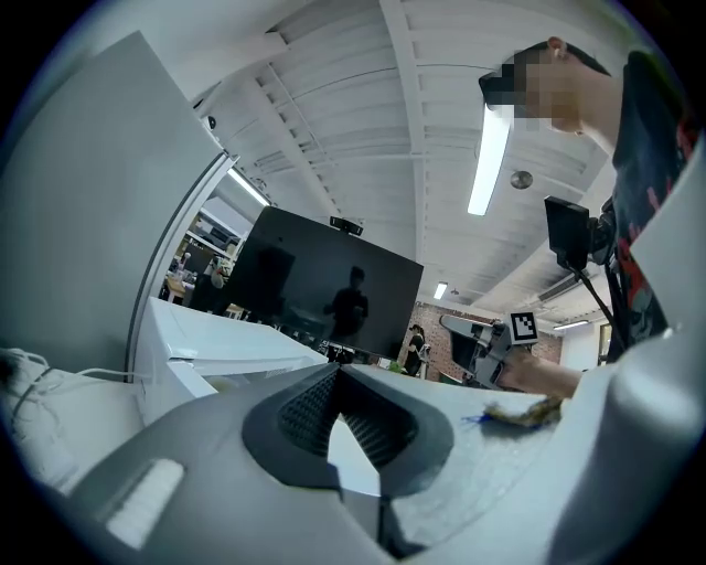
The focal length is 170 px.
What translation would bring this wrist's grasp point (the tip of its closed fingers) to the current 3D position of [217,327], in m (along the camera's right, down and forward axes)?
(-0.350, 0.064, 0.227)

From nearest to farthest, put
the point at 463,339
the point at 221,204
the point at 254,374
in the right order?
1. the point at 463,339
2. the point at 254,374
3. the point at 221,204

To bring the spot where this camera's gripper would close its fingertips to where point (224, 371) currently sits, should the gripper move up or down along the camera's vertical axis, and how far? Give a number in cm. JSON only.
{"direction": "down", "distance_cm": 10.2}

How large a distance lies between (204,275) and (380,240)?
2.97m

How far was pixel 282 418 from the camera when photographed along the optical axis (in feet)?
0.19

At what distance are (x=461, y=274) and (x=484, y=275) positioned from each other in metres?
0.50

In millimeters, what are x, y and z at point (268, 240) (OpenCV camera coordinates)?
(-570, -263, 1003)

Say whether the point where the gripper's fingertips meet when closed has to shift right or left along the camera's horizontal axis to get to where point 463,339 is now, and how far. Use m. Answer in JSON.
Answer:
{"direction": "right", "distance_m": 0.216}

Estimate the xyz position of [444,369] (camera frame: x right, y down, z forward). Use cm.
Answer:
(240.4, 243.1, 390.8)

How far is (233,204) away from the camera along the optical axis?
2.85 m

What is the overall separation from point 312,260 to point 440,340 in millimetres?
4521

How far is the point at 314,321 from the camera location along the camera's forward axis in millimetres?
985

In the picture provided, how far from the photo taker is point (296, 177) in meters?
2.31

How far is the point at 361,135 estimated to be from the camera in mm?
1442

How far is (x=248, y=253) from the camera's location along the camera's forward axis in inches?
38.03

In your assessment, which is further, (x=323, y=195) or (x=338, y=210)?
(x=338, y=210)

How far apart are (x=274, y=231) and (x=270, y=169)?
2.13 meters

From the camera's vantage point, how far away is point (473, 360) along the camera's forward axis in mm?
273

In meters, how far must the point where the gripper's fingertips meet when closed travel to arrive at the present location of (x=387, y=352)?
1.04

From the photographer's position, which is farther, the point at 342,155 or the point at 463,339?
the point at 342,155

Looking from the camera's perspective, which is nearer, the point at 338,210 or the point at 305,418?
the point at 305,418

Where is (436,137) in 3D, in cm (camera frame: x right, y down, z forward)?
(75.7, -134.2, 118.7)

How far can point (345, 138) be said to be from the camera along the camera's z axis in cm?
152.5

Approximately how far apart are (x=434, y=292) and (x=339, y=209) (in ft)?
11.14

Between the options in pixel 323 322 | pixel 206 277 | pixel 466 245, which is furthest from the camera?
pixel 466 245

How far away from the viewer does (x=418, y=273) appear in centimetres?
116.4

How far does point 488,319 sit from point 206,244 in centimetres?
665.9
